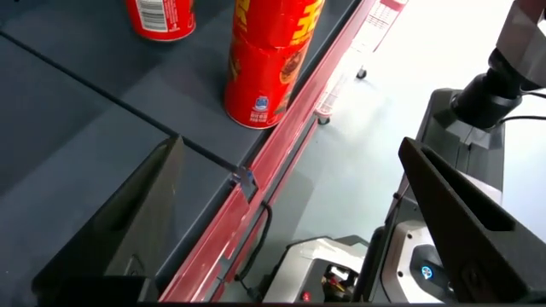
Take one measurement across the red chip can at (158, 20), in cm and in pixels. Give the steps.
Real size: about 6.2 cm
Edges: (130, 20), (194, 20)
Size in the image = 194 - 130 = 64 px
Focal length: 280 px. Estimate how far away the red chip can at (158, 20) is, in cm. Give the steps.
Depth = focal length * real size / size in the image = 280 * 6.2 / 64 = 27.1 cm
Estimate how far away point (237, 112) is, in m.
0.275
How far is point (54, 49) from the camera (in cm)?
28.6
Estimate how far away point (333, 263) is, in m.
0.988
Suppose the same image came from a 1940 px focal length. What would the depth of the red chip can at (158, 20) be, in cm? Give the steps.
Depth = focal length * real size / size in the image = 1940 * 6.2 / 64 = 187.9 cm
